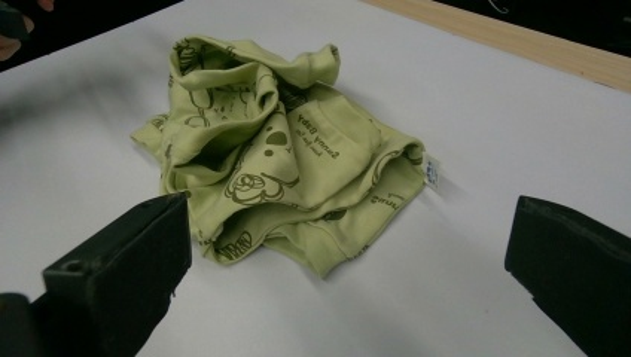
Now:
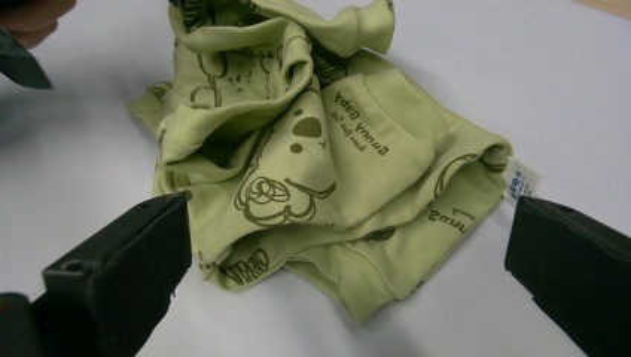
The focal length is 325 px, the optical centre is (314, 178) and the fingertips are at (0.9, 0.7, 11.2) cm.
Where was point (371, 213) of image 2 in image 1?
[327, 198]
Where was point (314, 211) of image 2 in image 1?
[283, 194]
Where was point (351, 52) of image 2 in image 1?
[308, 85]
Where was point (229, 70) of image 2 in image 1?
[215, 103]
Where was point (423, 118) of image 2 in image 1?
[361, 129]
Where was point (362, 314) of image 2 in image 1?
[322, 270]
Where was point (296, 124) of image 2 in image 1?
[268, 136]
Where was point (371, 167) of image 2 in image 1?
[326, 166]
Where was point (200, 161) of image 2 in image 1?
[197, 166]
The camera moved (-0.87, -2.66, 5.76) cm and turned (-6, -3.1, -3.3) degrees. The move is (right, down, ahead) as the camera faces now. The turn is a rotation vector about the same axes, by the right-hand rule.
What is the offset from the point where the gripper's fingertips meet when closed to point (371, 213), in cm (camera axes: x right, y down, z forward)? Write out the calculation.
In image 1: (327, 198)
Lens distortion: small
Without the rotation = (327, 198) rotated by (6, 3.1, 3.3) degrees = (344, 165)
Parallax in y = 165 - 213 = -48 px
Pixels from centre = 165 - 178 = -13 px
Depth = (focal length * move down - pixels from centre * move ahead) / parallax = (325 * (-2.66) - (-13) * 5.76) / (-48) = (-864.5 - (-74.88)) / (-48) = -789.62 / (-48) = 16.5 cm
Right of the camera = (x - centre x) * depth / focal length = (371 - 314) * 16.5 / 325 = 2.9 cm
Down from the camera = (y - centre y) * depth / focal length = (213 - 178) * 16.5 / 325 = 1.8 cm
Offset = (right, down, depth) - fingertips = (2.9, 1.8, 16.5) - (0.9, 0.7, 11.2) = (2.0, 1.1, 5.3) cm
Would the fingertips close on that exact spot? no
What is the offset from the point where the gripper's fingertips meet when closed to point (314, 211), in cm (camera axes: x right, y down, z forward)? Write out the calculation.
In image 1: (283, 194)
Lens distortion: small
Without the rotation = (283, 194) rotated by (6, 3.1, 3.3) degrees = (301, 159)
Parallax in y = 159 - 211 = -52 px
Pixels from centre = 159 - 178 = -19 px
Depth = (focal length * move down - pixels from centre * move ahead) / parallax = (325 * (-2.66) - (-19) * 5.76) / (-52) = (-864.5 - (-109.44)) / (-52) = -755.06 / (-52) = 14.5 cm
Right of the camera = (x - centre x) * depth / focal length = (314 - 314) * 14.5 / 325 = 0.0 cm
Down from the camera = (y - centre y) * depth / focal length = (211 - 178) * 14.5 / 325 = 1.5 cm
Offset = (right, down, depth) - fingertips = (0.0, 1.5, 14.5) - (0.9, 0.7, 11.2) = (-0.9, 0.8, 3.3) cm
Would the fingertips close on that exact spot? no
